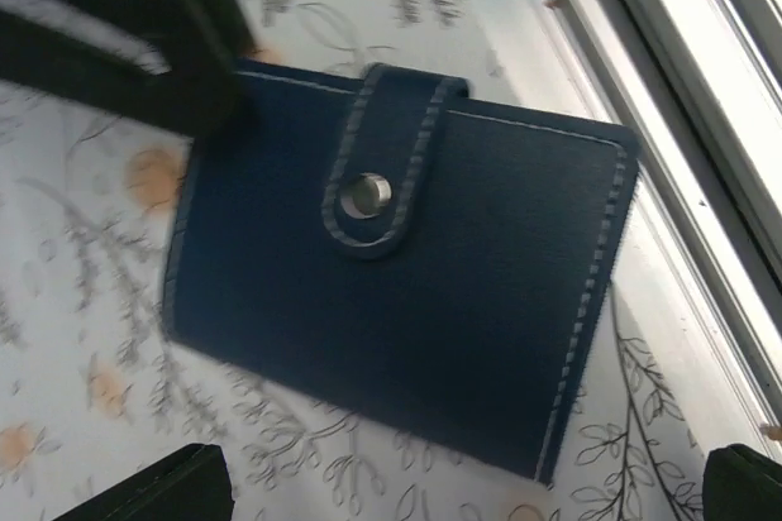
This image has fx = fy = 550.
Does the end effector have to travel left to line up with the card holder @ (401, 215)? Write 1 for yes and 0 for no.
1

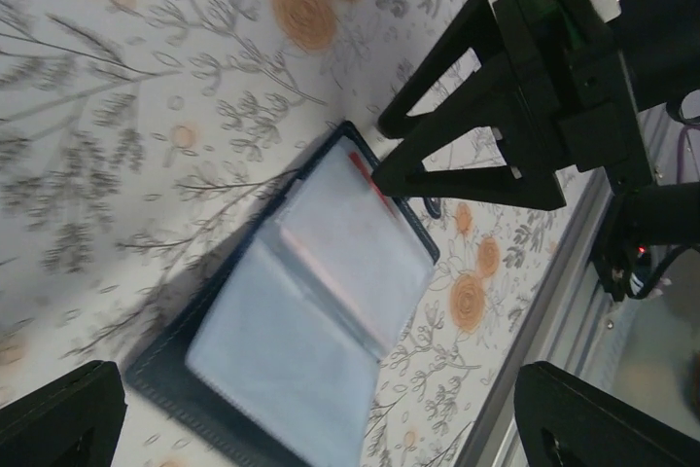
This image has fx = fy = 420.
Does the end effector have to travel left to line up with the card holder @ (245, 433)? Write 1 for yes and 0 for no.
1

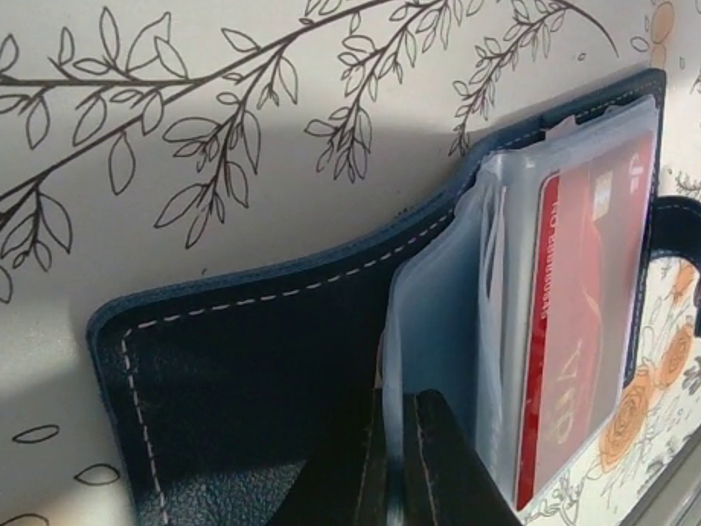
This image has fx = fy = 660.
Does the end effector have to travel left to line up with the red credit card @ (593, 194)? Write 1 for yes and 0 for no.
0

